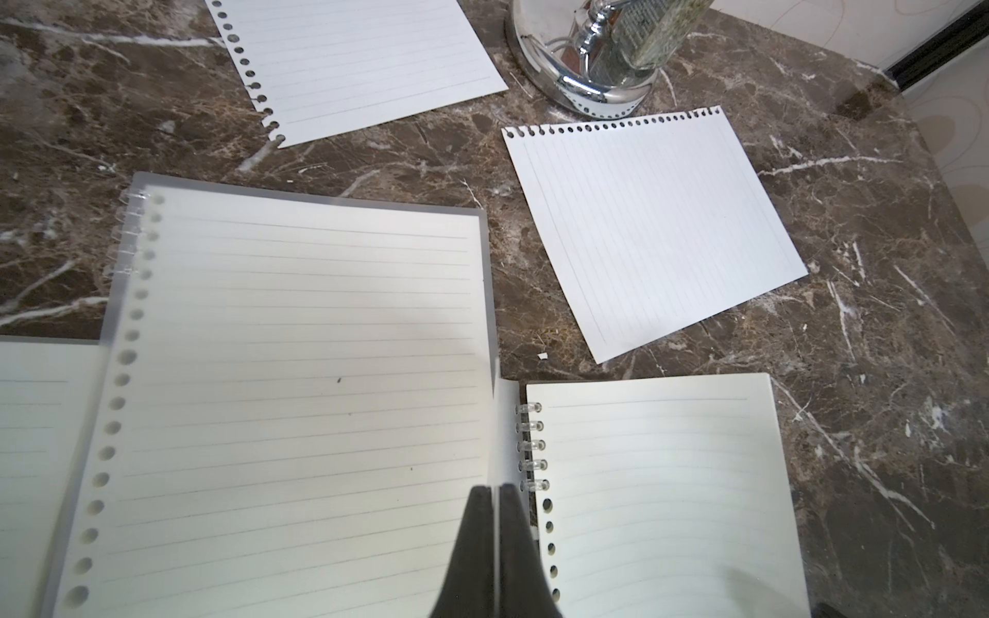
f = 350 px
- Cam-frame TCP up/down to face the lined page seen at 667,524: down
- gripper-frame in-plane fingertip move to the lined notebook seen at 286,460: left: 10 cm, then down: 5 cm
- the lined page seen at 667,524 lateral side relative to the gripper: right
